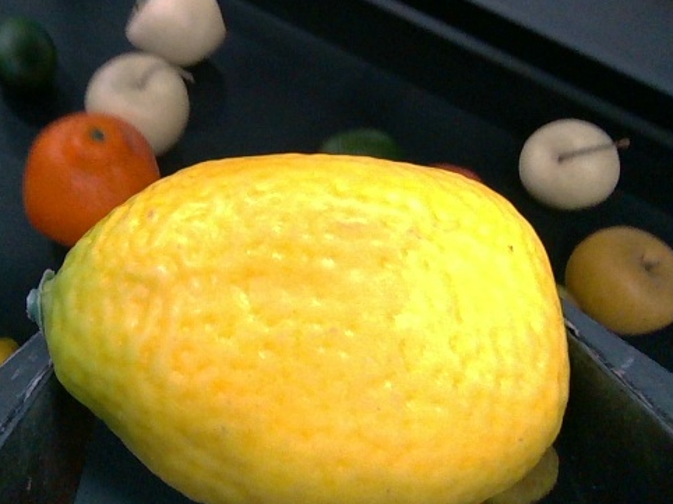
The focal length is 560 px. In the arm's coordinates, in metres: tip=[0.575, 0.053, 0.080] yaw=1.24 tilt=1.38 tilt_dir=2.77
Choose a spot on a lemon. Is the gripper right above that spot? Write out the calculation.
Lemon: pixel (309, 332)
Going straight down, the gripper lands at: (310, 310)
Error right in the image ≈ -0.009 m
Error up in the image ≈ -0.022 m
Image right, in the arm's axes = (cos(yaw), sin(yaw)) = (cos(1.24), sin(1.24)) = (0.325, 0.946)
Image up, in the arm's axes = (-sin(yaw), cos(yaw)) = (-0.946, 0.325)
Move = error right × image right + error up × image up = -0.009 × (0.325, 0.946) + (-0.022) × (-0.946, 0.325) = (0.018, -0.016) m
Target = tip + move = (0.575, 0.053) + (0.018, -0.016) = (0.593, 0.037) m
Length of the move = √(0.018² + (-0.016)²) = 0.024 m
Lined up (within 0.02 m)? 0.024 ≥ 0.02, so no
